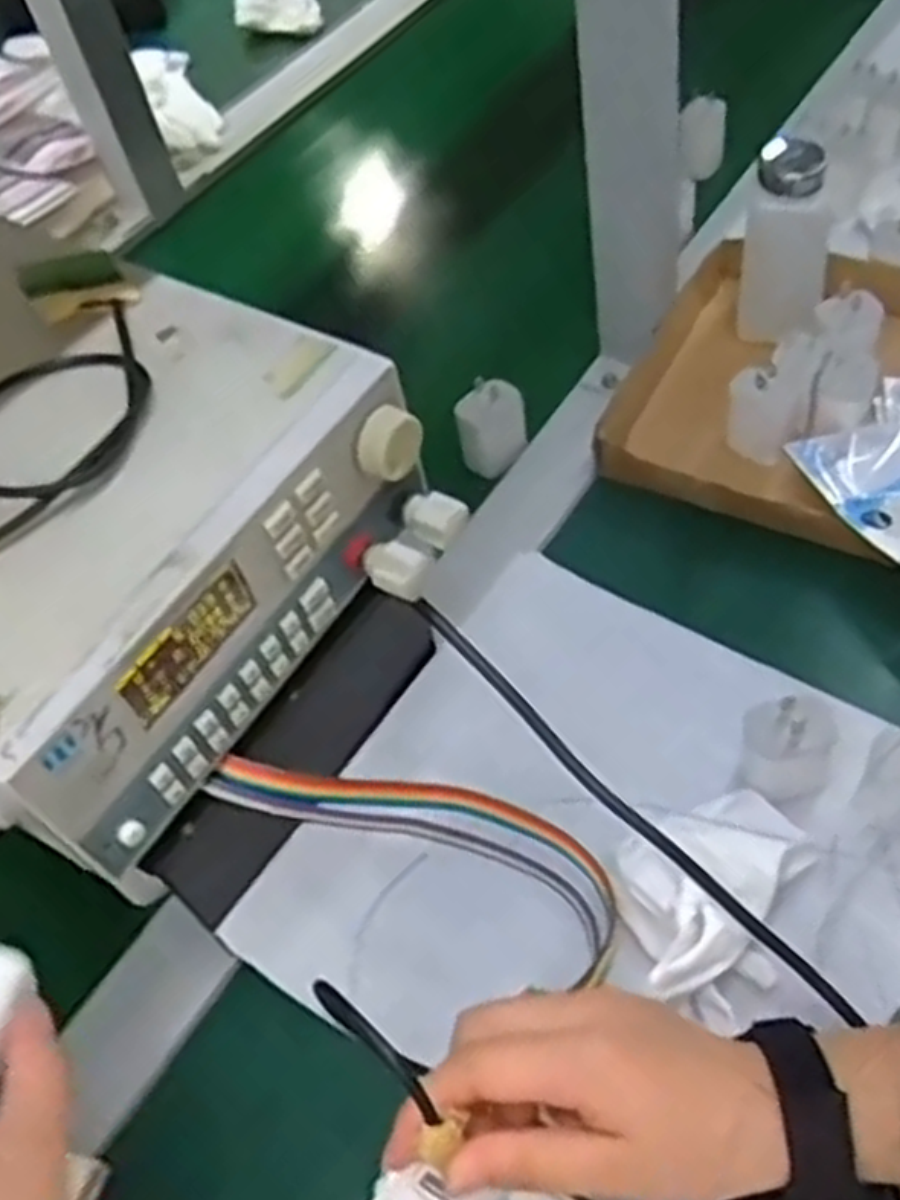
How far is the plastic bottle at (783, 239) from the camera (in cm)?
69.4
